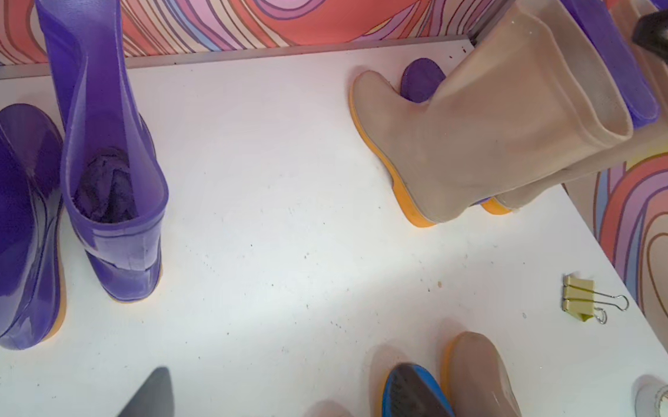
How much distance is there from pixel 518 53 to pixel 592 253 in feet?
1.370

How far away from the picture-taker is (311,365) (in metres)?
0.453

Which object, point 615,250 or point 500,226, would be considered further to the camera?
point 615,250

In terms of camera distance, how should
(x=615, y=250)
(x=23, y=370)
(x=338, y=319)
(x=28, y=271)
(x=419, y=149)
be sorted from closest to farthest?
(x=28, y=271) → (x=23, y=370) → (x=338, y=319) → (x=419, y=149) → (x=615, y=250)

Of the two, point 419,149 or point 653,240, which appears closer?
point 419,149

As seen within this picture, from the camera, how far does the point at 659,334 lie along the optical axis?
28.37 inches

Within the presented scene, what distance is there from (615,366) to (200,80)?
678mm

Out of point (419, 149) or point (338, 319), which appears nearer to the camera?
point (338, 319)

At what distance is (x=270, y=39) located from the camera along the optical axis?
0.616 metres

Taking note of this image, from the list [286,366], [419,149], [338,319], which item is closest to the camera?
[286,366]

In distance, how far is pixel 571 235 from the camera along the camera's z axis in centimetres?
68.5

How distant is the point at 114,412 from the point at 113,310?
0.286 feet

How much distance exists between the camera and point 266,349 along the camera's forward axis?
17.32 inches

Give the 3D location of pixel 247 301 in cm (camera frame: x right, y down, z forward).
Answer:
(-10.0, 9.6, 44.9)

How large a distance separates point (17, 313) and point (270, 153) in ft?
1.117

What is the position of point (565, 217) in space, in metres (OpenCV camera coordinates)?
(0.364, 0.008, 0.697)

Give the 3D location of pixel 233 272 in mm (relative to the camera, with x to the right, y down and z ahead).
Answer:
(-119, 68, 454)

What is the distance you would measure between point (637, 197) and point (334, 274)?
51.5 cm

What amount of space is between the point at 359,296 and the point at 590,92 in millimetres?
310

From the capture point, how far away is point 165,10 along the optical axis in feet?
1.601

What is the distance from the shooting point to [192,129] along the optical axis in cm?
50.0

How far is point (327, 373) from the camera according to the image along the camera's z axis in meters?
0.456

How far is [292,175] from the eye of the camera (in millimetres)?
532
